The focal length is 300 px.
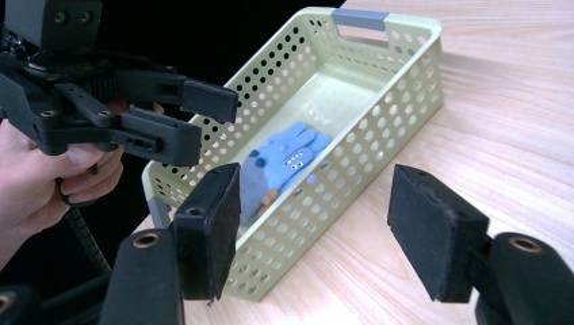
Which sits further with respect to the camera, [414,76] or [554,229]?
[414,76]

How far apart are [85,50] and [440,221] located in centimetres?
23.9

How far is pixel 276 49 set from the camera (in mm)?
381

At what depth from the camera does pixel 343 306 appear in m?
0.235

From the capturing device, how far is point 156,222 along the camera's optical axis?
288 millimetres

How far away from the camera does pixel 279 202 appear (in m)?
0.218

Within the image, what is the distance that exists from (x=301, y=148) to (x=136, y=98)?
17.8 centimetres

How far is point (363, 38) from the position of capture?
41.5cm

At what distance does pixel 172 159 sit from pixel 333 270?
0.562 feet

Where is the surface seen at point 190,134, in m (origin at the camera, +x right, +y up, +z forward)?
(-0.050, 0.014, 0.154)

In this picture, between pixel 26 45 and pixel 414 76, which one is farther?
pixel 414 76

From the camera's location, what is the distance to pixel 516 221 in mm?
205

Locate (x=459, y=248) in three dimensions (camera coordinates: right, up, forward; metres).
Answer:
(0.040, -0.020, 0.068)

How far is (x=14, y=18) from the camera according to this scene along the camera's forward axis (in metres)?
0.165

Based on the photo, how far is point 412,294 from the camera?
0.214m

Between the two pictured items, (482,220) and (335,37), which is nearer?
(482,220)

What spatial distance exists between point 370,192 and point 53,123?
0.789 ft

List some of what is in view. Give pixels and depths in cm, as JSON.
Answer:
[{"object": "basket", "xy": [406, 87], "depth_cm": 24.1}]
